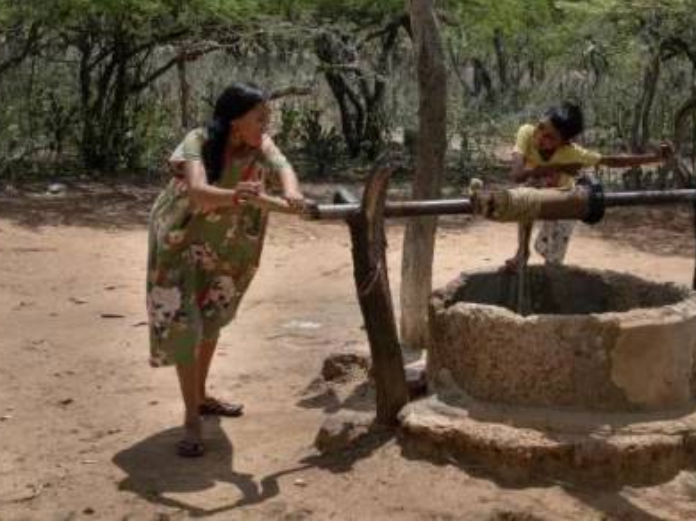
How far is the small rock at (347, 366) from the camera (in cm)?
539.5
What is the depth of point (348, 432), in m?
4.305
